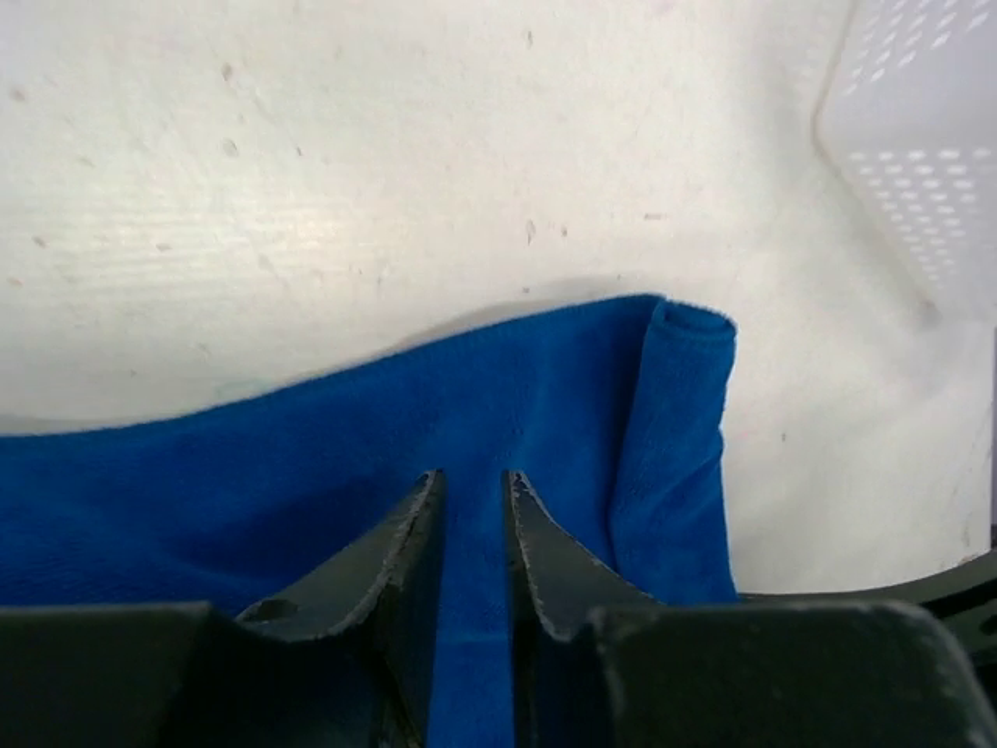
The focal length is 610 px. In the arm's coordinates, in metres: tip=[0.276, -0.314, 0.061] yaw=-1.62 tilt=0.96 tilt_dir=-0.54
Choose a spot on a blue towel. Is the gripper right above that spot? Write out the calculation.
Blue towel: at (215, 505)
Spot straight below the gripper: (401, 456)
Gap right in the picture ≈ -0.052 m
Gap up in the picture ≈ -0.008 m
Picture right, in the arm's axes = (cos(yaw), sin(yaw)) = (cos(-1.62), sin(-1.62)) = (-0.049, -0.999)
Picture up, in the arm's axes = (-sin(yaw), cos(yaw)) = (0.999, -0.049)
Move = gap right × picture right + gap up × picture up = -0.052 × (-0.049, -0.999) + (-0.008) × (0.999, -0.049) = (-0.005, 0.052) m
Goal = tip + move = (0.276, -0.314) + (-0.005, 0.052) = (0.271, -0.262) m
Distance to move = √((-0.005)² + 0.052²) = 0.052 m
Lined up (within 0.02 m)? 0.052 ≥ 0.02, so no
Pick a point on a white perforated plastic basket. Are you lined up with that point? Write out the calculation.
White perforated plastic basket: at (908, 112)
Spot straight below the gripper: (401, 456)
Gap right in the picture ≈ 0.215 m
Gap up in the picture ≈ 0.138 m
Picture right, in the arm's axes = (cos(yaw), sin(yaw)) = (cos(-1.62), sin(-1.62)) = (-0.049, -0.999)
Picture up, in the arm's axes = (-sin(yaw), cos(yaw)) = (0.999, -0.049)
Move = gap right × picture right + gap up × picture up = 0.215 × (-0.049, -0.999) + 0.138 × (0.999, -0.049) = (0.127, -0.222) m
Goal = tip + move = (0.276, -0.314) + (0.127, -0.222) = (0.403, -0.536) m
Distance to move = √(0.127² + (-0.222)²) = 0.256 m
Lined up (within 0.02 m)? 0.256 ≥ 0.02, so no
